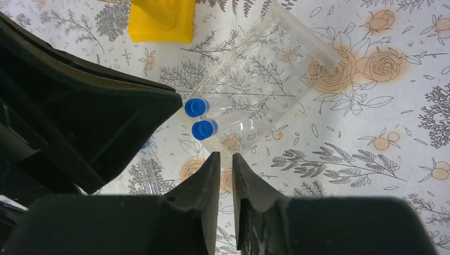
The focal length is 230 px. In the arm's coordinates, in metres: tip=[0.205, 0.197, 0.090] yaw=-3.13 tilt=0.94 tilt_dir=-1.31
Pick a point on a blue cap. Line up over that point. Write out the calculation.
Blue cap: pixel (204, 127)
Spot straight below the gripper: (254, 149)
Error right in the image ≈ -0.016 m
Error up in the image ≈ 0.020 m
Image right, in the arm's axes = (cos(yaw), sin(yaw)) = (cos(-3.13), sin(-3.13)) = (-1.000, -0.012)
Image up, in the arm's axes = (-sin(yaw), cos(yaw)) = (0.012, -1.000)
Move = error right * image right + error up * image up = -0.016 * (-1.000, -0.012) + 0.020 * (0.012, -1.000) = (0.016, -0.020) m
Goal = tip + move = (0.205, 0.197) + (0.016, -0.020) = (0.221, 0.177) m
Length of the move = sqrt(0.016^2 + (-0.020)^2) = 0.026 m
Lined up already (within 0.02 m)? 0.026 >= 0.02, so no
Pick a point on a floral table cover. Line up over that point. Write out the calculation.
Floral table cover: pixel (358, 143)
Spot straight below the gripper: (254, 149)
Error right in the image ≈ 0.094 m
Error up in the image ≈ 0.007 m
Image right, in the arm's axes = (cos(yaw), sin(yaw)) = (cos(-3.13), sin(-3.13)) = (-1.000, -0.012)
Image up, in the arm's axes = (-sin(yaw), cos(yaw)) = (0.012, -1.000)
Move = error right * image right + error up * image up = 0.094 * (-1.000, -0.012) + 0.007 * (0.012, -1.000) = (-0.094, -0.008) m
Goal = tip + move = (0.205, 0.197) + (-0.094, -0.008) = (0.111, 0.189) m
Length of the move = sqrt((-0.094)^2 + (-0.008)^2) = 0.094 m
Lined up already (within 0.02 m)? 0.094 >= 0.02, so no
